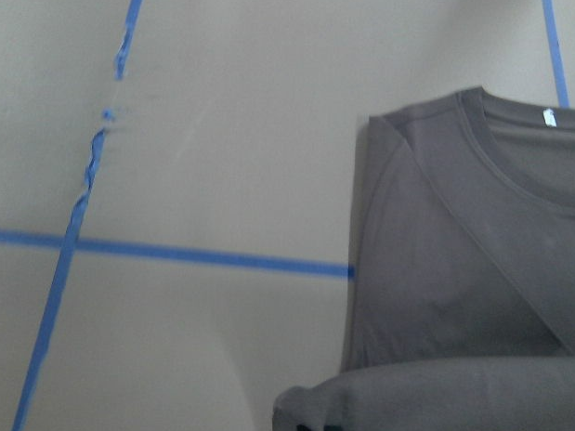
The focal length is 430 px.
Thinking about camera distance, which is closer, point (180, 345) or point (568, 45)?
point (180, 345)

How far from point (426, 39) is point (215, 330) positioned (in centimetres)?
32.4

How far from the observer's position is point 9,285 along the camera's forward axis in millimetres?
307

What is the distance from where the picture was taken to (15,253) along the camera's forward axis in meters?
0.315

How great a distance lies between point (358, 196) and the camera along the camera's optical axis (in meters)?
0.347

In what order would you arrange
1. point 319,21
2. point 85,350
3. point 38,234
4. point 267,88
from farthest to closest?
1. point 319,21
2. point 267,88
3. point 38,234
4. point 85,350

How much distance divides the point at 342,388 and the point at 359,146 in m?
0.220

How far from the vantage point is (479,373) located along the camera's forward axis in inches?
8.78

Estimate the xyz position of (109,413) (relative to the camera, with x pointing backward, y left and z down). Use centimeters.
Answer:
(-28.2, 11.7, 13.0)

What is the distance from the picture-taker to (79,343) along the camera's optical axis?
296 mm

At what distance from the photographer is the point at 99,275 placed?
313 millimetres

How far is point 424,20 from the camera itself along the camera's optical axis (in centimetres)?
41.6

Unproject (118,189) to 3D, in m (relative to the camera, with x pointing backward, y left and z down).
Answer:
(-0.337, 0.132, -0.020)

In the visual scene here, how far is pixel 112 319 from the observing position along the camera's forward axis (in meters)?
0.303

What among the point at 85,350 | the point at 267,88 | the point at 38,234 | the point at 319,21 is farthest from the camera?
the point at 319,21

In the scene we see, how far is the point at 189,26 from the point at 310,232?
0.735 feet

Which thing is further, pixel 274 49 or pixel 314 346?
pixel 274 49

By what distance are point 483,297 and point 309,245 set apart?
0.443ft

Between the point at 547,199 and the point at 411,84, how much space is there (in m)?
0.150

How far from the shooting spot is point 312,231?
0.334 meters

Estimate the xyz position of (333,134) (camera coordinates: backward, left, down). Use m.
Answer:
(-0.366, -0.038, -0.069)

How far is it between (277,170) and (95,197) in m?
0.143
